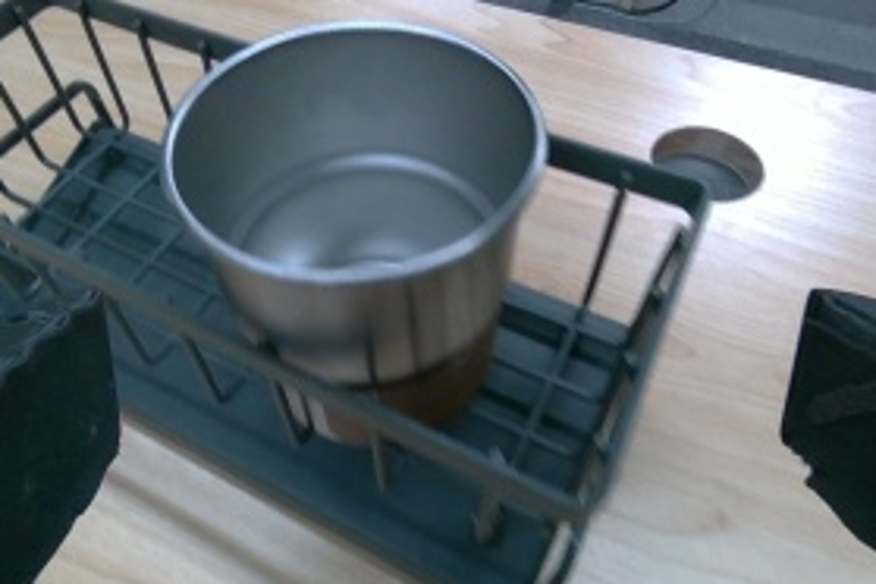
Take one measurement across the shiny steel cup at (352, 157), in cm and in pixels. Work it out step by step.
True span ≈ 8.4 cm
Edges: (294, 363), (391, 25)
Span in the image = √((391 - 294)² + (363 - 25)²) = 352 px
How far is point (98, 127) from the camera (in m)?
0.280
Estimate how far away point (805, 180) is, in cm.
30.5
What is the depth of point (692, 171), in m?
0.327
